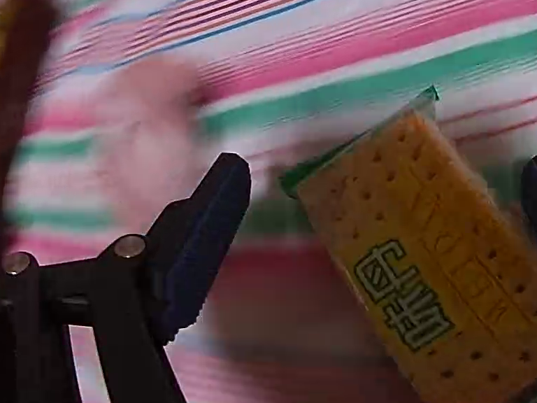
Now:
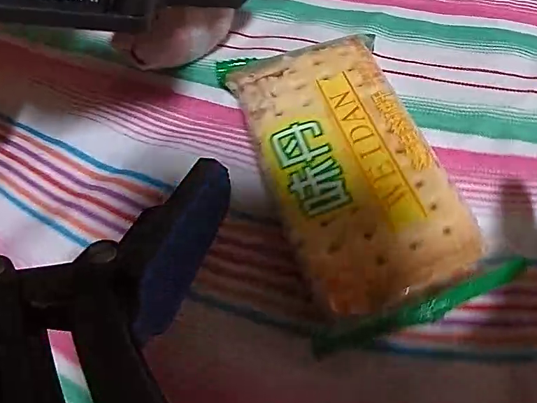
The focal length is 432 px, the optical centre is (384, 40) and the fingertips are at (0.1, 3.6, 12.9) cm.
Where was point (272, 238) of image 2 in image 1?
[381, 376]
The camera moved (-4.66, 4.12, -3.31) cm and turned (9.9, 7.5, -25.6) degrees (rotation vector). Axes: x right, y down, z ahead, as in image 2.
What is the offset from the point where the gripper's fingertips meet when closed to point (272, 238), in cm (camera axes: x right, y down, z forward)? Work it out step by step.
In image 1: (381, 376)
Lens distortion: too large to triangulate
Depth ≈ 11.5 cm
Right of the camera ≈ -3.3 cm
Down from the camera ≈ 5.8 cm
Offset = (right, down, depth) − fingertips = (-3.3, 5.8, 11.5) − (0.1, 3.6, 12.9) = (-3.4, 2.2, -1.4) cm
Would closing now pinch that exact spot? maybe
